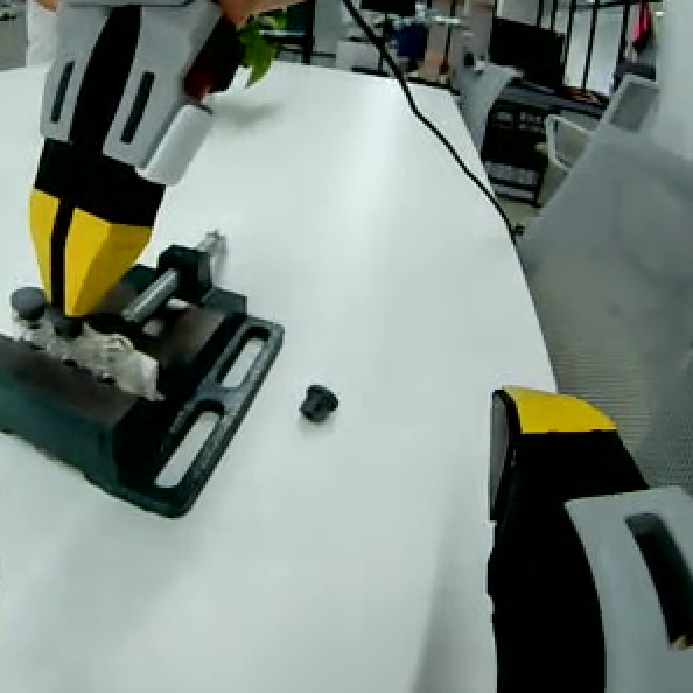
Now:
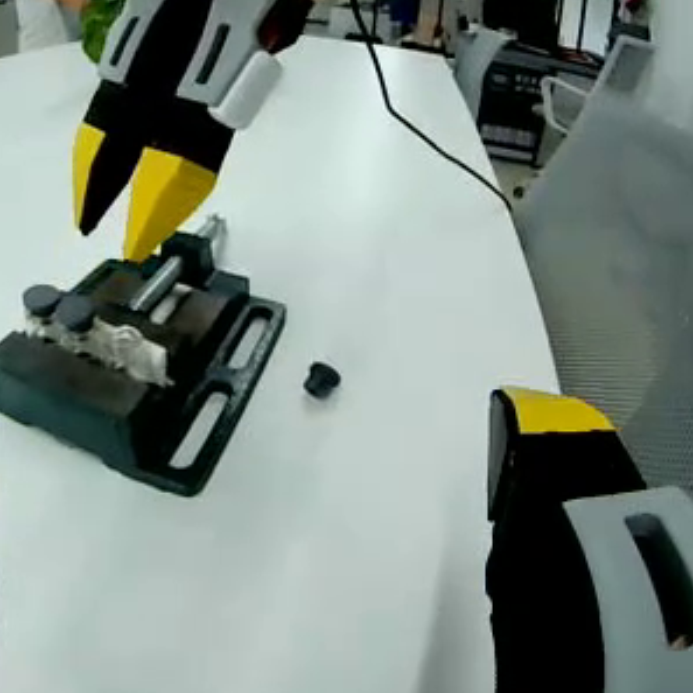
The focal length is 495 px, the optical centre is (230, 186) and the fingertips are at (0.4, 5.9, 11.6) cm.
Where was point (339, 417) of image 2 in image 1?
[336, 439]
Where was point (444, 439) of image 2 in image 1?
[440, 460]
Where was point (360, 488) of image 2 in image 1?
[355, 513]
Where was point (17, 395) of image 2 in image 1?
[0, 401]
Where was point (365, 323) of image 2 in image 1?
[363, 346]
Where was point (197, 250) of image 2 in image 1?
[194, 265]
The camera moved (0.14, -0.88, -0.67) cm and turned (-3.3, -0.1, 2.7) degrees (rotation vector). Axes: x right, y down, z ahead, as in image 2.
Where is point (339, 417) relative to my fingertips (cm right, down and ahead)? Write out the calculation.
Match in image 1: (336, 439)
Lens distortion: too large to triangulate
Depth ≈ 23.9 cm
Right of the camera ≈ 5.8 cm
Down from the camera ≈ 12.3 cm
Offset = (right, down, depth) - fingertips = (5.8, 12.3, 23.9) - (0.4, 5.9, 11.6) = (5.4, 6.4, 12.3) cm
Between the fingers? no
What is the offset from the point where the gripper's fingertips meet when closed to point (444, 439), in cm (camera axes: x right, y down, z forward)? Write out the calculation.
Match in image 1: (440, 460)
Lens distortion: too large to triangulate
Depth ≈ 22.0 cm
Right of the camera ≈ 11.4 cm
Down from the camera ≈ 13.5 cm
Offset = (right, down, depth) - fingertips = (11.4, 13.5, 22.0) - (0.4, 5.9, 11.6) = (11.0, 7.6, 10.4) cm
Between the fingers? no
